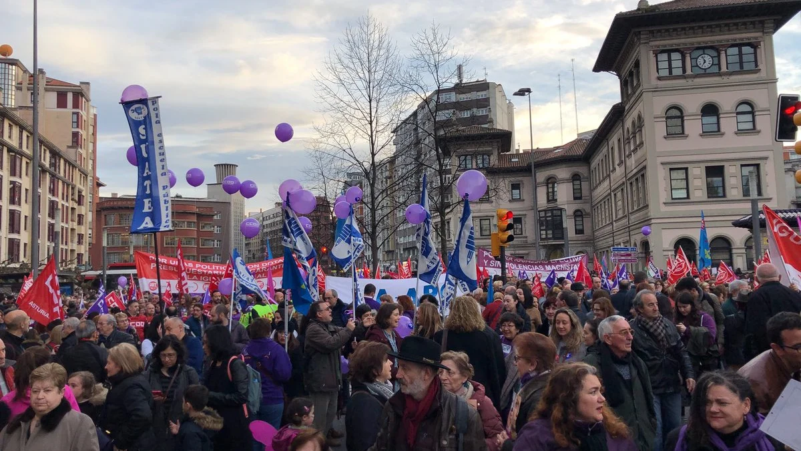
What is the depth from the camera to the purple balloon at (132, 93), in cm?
769.5
